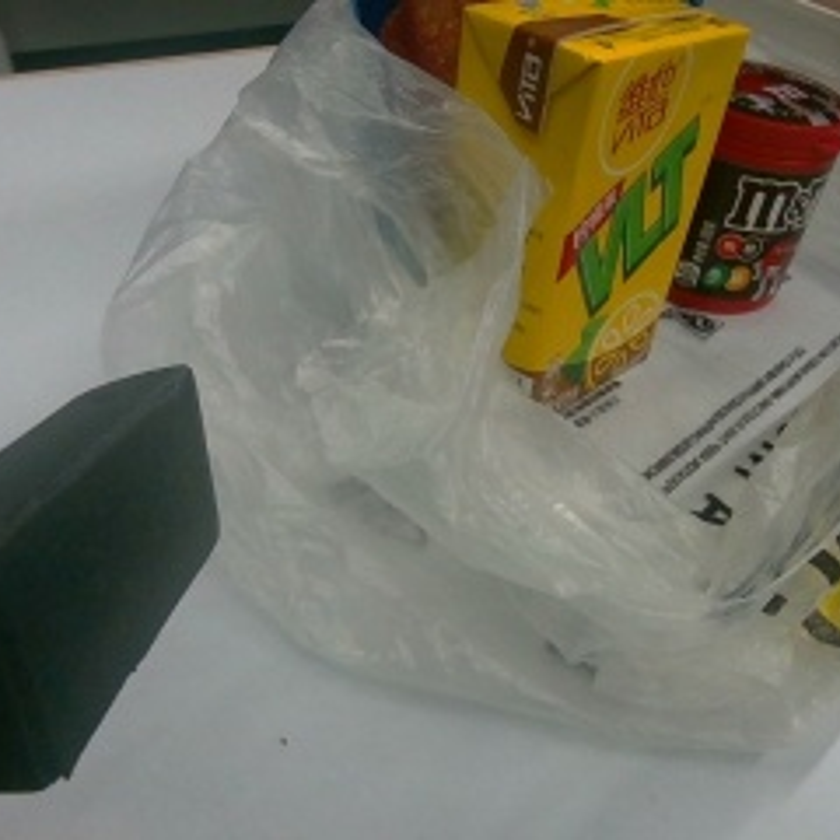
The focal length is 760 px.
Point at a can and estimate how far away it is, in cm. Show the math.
Pixel: (754, 187)
Edge pixels: (728, 313), (801, 80)
Apparent size = sqrt((801 - 728)**2 + (313 - 80)**2) = 244 px
Actual size ~ 8.4 cm
Depth = focal length * actual size / apparent size = 760 * 8.4 / 244 = 26.2 cm
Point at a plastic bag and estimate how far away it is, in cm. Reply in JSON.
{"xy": [355, 404], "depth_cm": 13.6}
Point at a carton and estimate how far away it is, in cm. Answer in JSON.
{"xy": [610, 173], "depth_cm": 18.2}
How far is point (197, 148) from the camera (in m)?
0.338
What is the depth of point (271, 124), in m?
0.182
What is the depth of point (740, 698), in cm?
16.3
